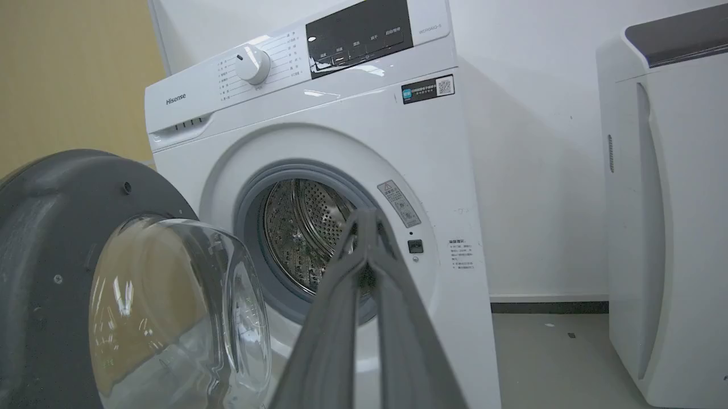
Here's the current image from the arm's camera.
What distance is there between point <613, 308> and point <580, 93>? (Unit: cm) A rough figure will do. Format: JSON -> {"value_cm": 55}
What's the as-the-crow-flies distance from point <493, 32> to point <147, 218>? (Unit: cm) A rough figure will do. Format: JSON -> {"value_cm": 87}
Give the depth of point <147, 218> relative to the camera. (Unit: cm) A rough figure will do. Format: JSON -> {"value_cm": 33}
Compute the depth of point <530, 49> in camera coordinates. (Unit: cm) A rough figure will do. Format: JSON -> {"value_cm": 72}
Check whether the distance from the camera to point <626, 35> is below 80 centimetres. Format: JSON -> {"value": true}
Check: point <439, 310> nearer than 30 centimetres to camera? Format: JSON -> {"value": false}
What's the distance to point <580, 93> from the camera position? (Unit: cm) A rough figure will do. Format: JSON -> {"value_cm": 71}
